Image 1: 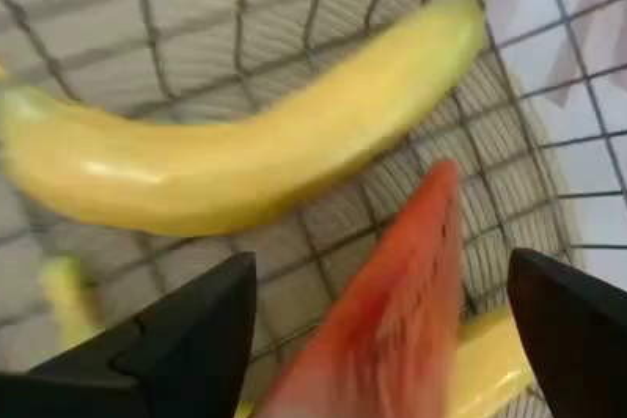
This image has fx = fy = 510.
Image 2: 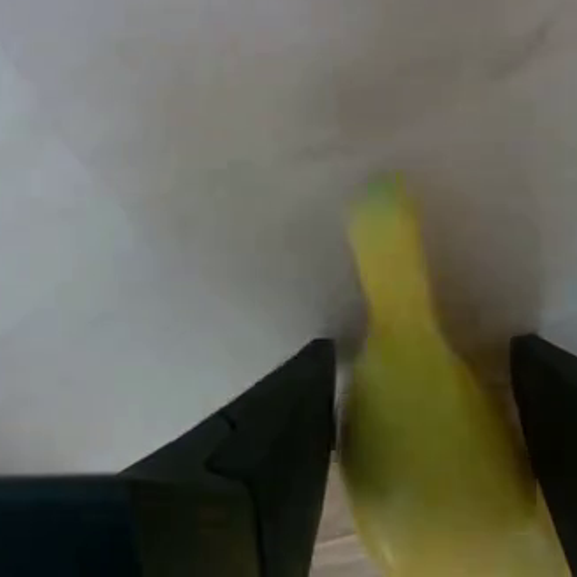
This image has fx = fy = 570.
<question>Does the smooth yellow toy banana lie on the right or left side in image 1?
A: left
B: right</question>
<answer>A</answer>
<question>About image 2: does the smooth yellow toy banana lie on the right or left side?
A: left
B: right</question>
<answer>B</answer>
